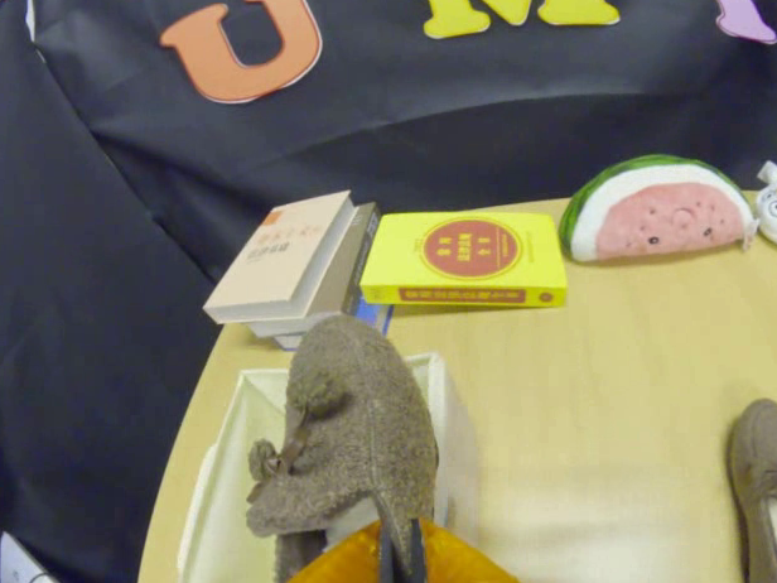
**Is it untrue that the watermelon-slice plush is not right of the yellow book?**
yes

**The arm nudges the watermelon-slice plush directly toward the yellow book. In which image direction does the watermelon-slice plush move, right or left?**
left

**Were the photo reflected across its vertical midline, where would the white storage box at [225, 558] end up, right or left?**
right

